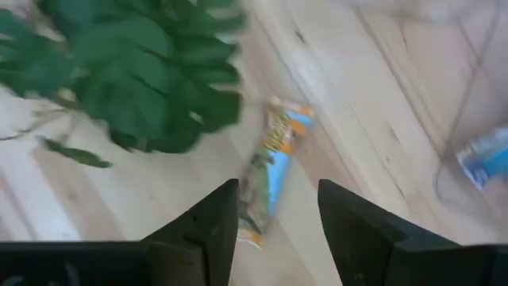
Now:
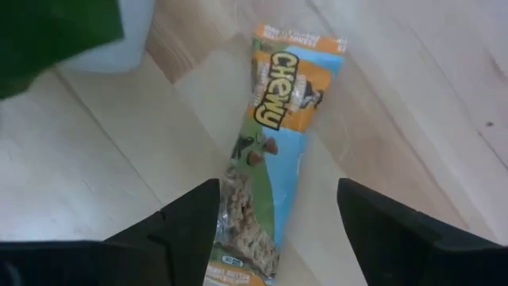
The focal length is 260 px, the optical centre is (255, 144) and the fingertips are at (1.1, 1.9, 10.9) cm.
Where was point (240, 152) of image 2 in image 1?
[254, 162]
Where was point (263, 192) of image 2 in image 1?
[265, 184]
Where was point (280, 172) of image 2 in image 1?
[275, 174]
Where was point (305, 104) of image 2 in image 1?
[291, 141]
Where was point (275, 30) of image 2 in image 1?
[278, 100]
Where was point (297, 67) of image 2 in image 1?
[288, 121]
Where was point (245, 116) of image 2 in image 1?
[259, 143]
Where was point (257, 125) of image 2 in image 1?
[265, 148]
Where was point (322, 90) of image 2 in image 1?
[300, 134]
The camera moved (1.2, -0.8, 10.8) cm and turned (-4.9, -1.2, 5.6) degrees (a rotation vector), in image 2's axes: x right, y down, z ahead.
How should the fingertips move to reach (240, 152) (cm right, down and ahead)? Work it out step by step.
In image 1: (254, 162)
Lens distortion: small
With the camera's turn undone = (254, 162) rotated by (4.9, 1.2, -5.6) degrees = (260, 140)
Parallax in x = 260 - 240 = 20 px
Pixels from centre = 260 - 255 = 5 px
Depth = (focal length * move right - pixels from centre * move ahead) / parallax = (260 * 1.2 - 5 * 10.8) / 20 = (312 - 54) / 20 = 258 / 20 = 12.9 cm
Right of the camera = (x - centre x) * depth / focal length = (240 - 255) * 12.9 / 260 = -0.7 cm
Down from the camera = (y - centre y) * depth / focal length = (152 - 144) * 12.9 / 260 = 0.4 cm
Offset = (right, down, depth) - fingertips = (-0.7, 0.4, 12.9) - (1.1, 1.9, 10.9) = (-1.8, -1.5, 2.0) cm
Would closing now pinch that exact spot? no
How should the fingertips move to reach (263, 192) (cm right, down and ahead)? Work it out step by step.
In image 1: (265, 184)
Lens distortion: small
With the camera's turn undone = (265, 184) rotated by (4.9, 1.2, -5.6) degrees = (273, 160)
Parallax in y = 160 - 192 = -32 px
Pixels from centre = 160 - 144 = 16 px
Depth = (focal length * move down - pixels from centre * move ahead) / parallax = (260 * (-0.8) - 16 * 10.8) / (-32) = (-208 - 172.8) / (-32) = -380.8 / (-32) = 11.9 cm
Right of the camera = (x - centre x) * depth / focal length = (263 - 255) * 11.9 / 260 = 0.4 cm
Down from the camera = (y - centre y) * depth / focal length = (192 - 144) * 11.9 / 260 = 2.2 cm
Offset = (right, down, depth) - fingertips = (0.4, 2.2, 11.9) - (1.1, 1.9, 10.9) = (-0.7, 0.3, 1.0) cm
Would closing now pinch that exact spot? maybe
